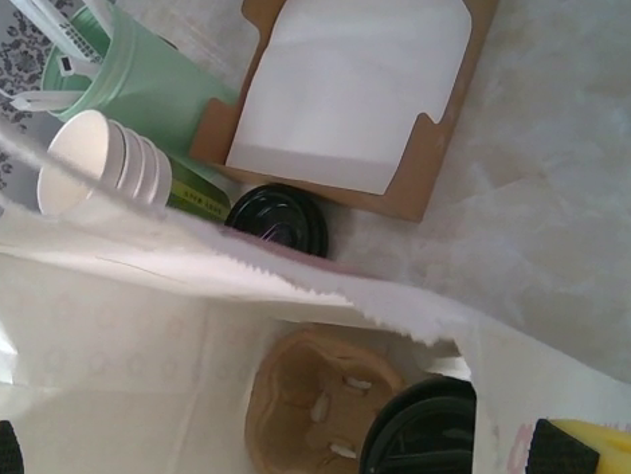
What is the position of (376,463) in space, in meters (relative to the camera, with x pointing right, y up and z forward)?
(0.025, -0.093, 0.216)

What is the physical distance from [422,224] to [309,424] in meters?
0.16

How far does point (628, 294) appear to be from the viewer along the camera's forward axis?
0.30 meters

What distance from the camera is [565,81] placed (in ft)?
1.17

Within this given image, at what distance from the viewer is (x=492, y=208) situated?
35.8 cm

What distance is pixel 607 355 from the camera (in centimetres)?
29.9

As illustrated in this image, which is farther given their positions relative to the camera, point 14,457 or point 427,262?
point 427,262

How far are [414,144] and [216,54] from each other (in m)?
0.32

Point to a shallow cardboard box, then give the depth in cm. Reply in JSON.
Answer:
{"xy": [367, 69], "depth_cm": 43.1}

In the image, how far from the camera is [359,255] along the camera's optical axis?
0.40 m

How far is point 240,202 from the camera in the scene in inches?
16.90

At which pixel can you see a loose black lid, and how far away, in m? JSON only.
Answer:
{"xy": [279, 219], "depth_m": 0.416}

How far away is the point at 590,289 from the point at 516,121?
122mm

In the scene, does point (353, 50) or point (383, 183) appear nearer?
point (383, 183)

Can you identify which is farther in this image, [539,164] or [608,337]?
[539,164]

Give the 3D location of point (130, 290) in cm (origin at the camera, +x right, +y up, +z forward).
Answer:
(-9.4, -2.7, 26.1)

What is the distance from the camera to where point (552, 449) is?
3.52 inches

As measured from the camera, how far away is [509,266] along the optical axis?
0.34 m

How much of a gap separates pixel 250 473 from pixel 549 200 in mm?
262
